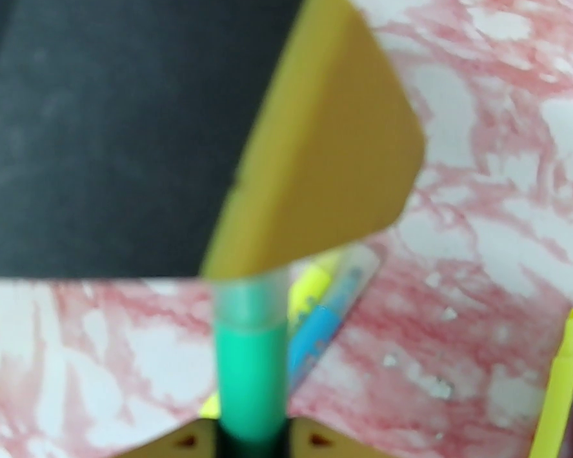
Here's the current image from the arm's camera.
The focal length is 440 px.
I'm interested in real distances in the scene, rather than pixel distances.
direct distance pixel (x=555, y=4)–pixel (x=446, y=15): 11 cm
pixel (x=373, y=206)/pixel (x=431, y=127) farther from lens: pixel (x=431, y=127)
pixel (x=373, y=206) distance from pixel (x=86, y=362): 23 cm
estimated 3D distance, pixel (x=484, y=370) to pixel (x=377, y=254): 8 cm
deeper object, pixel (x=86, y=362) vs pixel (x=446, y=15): pixel (x=446, y=15)
